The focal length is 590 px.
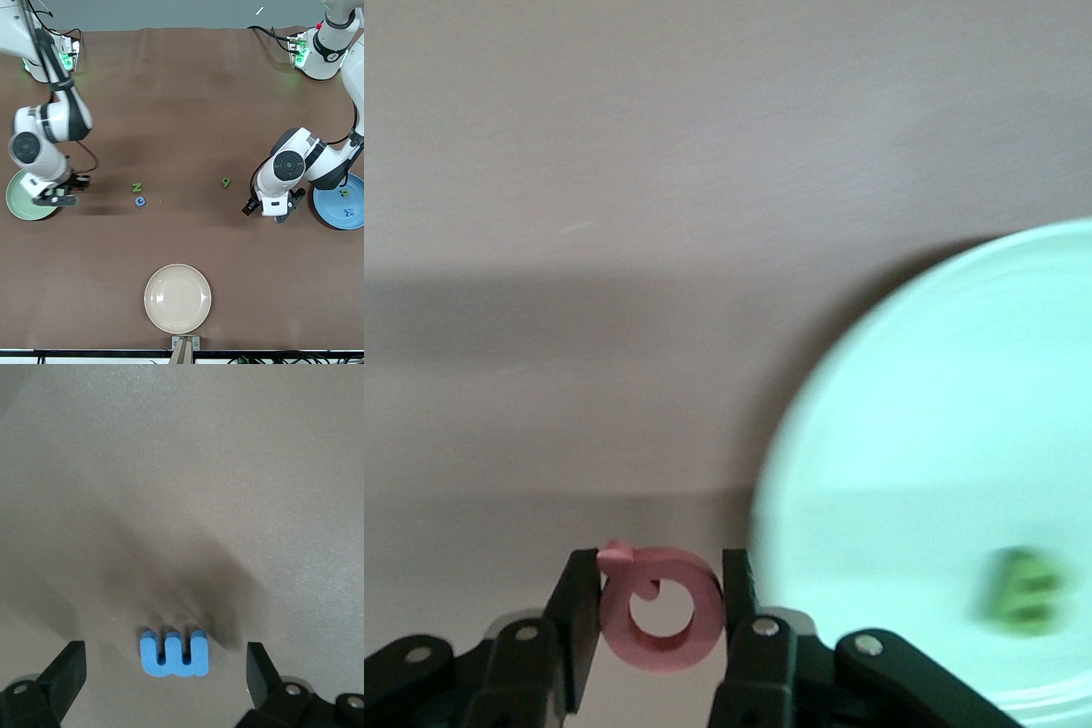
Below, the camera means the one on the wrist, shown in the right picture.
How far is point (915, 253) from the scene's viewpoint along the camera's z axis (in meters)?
0.195

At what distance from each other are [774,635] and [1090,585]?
0.165 metres

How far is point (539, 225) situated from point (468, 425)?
0.236 feet

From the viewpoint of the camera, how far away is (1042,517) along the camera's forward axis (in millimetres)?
213

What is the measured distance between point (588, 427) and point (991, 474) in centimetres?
14.1

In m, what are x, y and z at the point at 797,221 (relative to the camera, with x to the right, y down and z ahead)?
(0.022, -0.046, 0.191)

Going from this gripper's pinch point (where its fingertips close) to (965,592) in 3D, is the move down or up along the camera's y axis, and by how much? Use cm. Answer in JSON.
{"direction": "down", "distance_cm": 2.3}

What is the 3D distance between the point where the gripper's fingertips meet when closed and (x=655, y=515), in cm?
4.4

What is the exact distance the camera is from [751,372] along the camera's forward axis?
0.199m

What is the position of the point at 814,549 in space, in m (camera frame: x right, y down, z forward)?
(0.029, 0.063, 0.200)

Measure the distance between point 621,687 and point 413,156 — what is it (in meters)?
0.200

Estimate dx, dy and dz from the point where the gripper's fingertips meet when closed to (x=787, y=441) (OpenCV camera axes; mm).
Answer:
(37, -37, 15)

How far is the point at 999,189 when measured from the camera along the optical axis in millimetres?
194

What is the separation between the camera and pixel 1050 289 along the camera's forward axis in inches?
7.65

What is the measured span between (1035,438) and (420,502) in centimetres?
21.5

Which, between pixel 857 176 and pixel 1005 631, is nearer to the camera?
pixel 857 176

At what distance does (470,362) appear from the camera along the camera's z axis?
0.191 metres

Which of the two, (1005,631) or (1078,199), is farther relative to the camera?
(1005,631)

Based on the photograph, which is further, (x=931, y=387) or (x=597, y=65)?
(x=931, y=387)

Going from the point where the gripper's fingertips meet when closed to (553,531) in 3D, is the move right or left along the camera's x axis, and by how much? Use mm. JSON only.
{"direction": "left", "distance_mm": 42}

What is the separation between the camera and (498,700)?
8.7 cm

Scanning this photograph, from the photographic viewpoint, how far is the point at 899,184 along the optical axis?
191mm

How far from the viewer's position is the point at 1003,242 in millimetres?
171

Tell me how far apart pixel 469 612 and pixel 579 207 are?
0.150 m

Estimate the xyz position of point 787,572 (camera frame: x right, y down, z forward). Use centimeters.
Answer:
(1.9, 6.7, 18.8)
